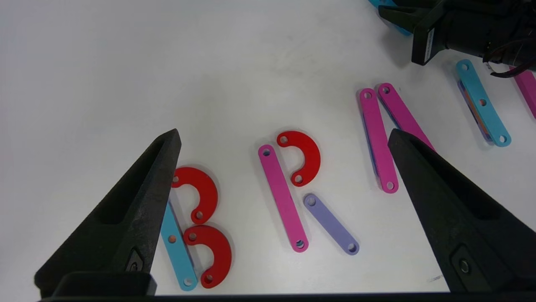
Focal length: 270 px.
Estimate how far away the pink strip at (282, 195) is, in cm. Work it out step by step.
Physical size: about 13.1 cm
Edges: (264, 145), (302, 251)
Apparent size = sqrt((302 - 264)^2 + (251 - 145)^2) = 113 px
Distance = focal length * physical size / apparent size = 270 * 13.1 / 113 = 31.3 cm
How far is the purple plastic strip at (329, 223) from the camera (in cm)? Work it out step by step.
Physical size: about 9.1 cm
Edges: (305, 195), (356, 253)
Apparent size = sqrt((356 - 305)^2 + (253 - 195)^2) = 77 px
Distance = focal length * physical size / apparent size = 270 * 9.1 / 77 = 31.9 cm
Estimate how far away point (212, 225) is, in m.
0.318
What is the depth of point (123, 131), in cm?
33.0
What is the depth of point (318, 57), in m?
0.349
